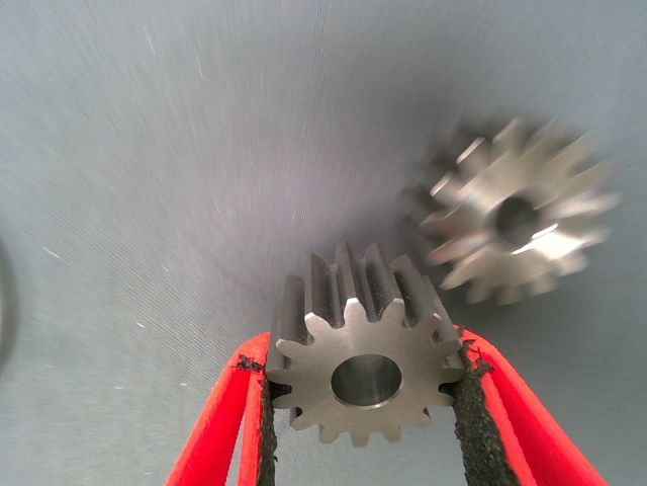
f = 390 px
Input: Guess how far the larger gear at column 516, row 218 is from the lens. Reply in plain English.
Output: Approximately 108 millimeters.
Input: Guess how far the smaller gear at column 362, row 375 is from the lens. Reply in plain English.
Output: Approximately 89 millimeters.
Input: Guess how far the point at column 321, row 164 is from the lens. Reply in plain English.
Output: Approximately 125 millimeters.
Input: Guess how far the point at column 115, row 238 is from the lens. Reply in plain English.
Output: Approximately 128 millimeters.
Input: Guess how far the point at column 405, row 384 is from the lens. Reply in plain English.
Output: Approximately 81 millimeters.
